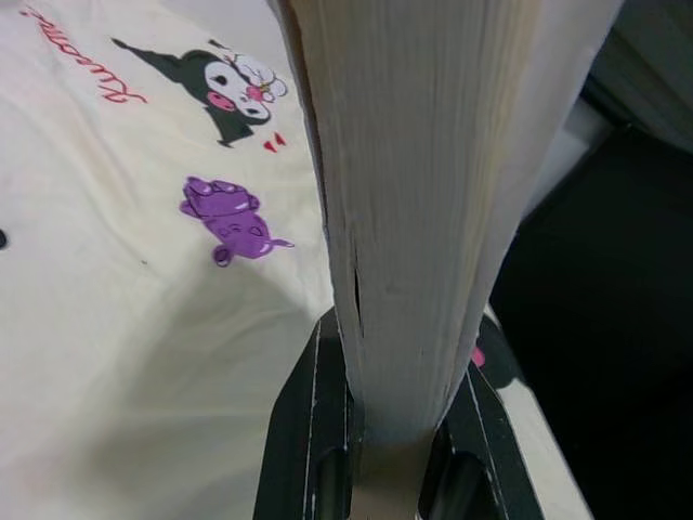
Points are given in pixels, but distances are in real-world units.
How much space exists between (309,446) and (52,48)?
1.747 ft

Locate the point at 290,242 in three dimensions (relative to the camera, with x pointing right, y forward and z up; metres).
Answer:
(-0.059, 0.445, 0.016)

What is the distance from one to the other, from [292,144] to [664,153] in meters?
0.77

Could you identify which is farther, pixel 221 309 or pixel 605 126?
pixel 605 126

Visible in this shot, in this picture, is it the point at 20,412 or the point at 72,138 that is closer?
the point at 20,412

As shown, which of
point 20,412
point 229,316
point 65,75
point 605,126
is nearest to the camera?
point 20,412

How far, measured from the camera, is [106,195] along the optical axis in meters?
0.34

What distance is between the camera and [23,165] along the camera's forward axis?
0.32 meters

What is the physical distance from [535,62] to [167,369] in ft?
0.84

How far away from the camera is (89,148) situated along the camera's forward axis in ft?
1.19

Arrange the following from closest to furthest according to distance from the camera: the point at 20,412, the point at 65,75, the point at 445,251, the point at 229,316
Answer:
the point at 445,251
the point at 20,412
the point at 229,316
the point at 65,75

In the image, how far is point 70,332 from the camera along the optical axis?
0.26 m

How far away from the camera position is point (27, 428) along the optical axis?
0.23 meters

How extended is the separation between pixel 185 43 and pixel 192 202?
1.220ft

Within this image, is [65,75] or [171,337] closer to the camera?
[171,337]

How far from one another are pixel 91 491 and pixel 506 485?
0.735 ft

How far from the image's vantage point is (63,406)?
237 millimetres

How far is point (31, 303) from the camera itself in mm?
267

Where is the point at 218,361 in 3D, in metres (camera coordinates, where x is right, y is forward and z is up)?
(-0.084, 0.281, -0.066)

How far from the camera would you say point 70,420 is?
0.23 metres

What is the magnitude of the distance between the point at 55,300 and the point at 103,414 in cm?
8.3

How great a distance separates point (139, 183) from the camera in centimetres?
37.6

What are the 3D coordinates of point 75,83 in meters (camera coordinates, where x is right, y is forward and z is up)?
(-0.264, 0.424, 0.168)
